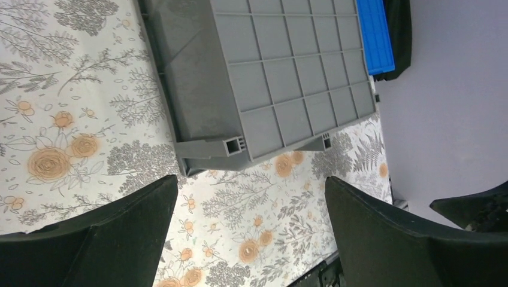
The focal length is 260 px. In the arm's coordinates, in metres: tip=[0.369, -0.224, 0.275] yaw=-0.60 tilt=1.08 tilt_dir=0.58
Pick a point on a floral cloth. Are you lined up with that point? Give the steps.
Floral cloth: at (87, 149)
Spot straight below the gripper: (146, 170)
Error right in the image ≈ -0.073 m
Error up in the image ≈ 0.027 m
Image right, in the arm's axes = (cos(yaw), sin(yaw)) = (cos(-0.60), sin(-0.60)) = (0.825, -0.565)
Image up, in the arm's axes = (-sin(yaw), cos(yaw)) = (0.565, 0.825)
Move = error right · image right + error up · image up = -0.073 · (0.825, -0.565) + 0.027 · (0.565, 0.825) = (-0.045, 0.064) m
Target = tip + move = (0.369, -0.224) + (-0.045, 0.064) = (0.324, -0.160) m
Length of the move = √((-0.045)² + 0.064²) = 0.078 m
Lined up (within 0.02 m)? 0.078 ≥ 0.02, so no
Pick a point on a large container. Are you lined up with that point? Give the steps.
Large container: at (260, 62)
Spot straight below the gripper: (146, 170)
Error right in the image ≈ 0.078 m
Error up in the image ≈ 0.121 m
Image right, in the arm's axes = (cos(yaw), sin(yaw)) = (cos(-0.60), sin(-0.60)) = (0.825, -0.565)
Image up, in the arm's axes = (-sin(yaw), cos(yaw)) = (0.565, 0.825)
Move = error right · image right + error up · image up = 0.078 · (0.825, -0.565) + 0.121 · (0.565, 0.825) = (0.133, 0.056) m
Target = tip + move = (0.369, -0.224) + (0.133, 0.056) = (0.502, -0.168) m
Length of the move = √(0.133² + 0.056²) = 0.144 m
Lined up (within 0.02 m)? 0.144 ≥ 0.02, so no
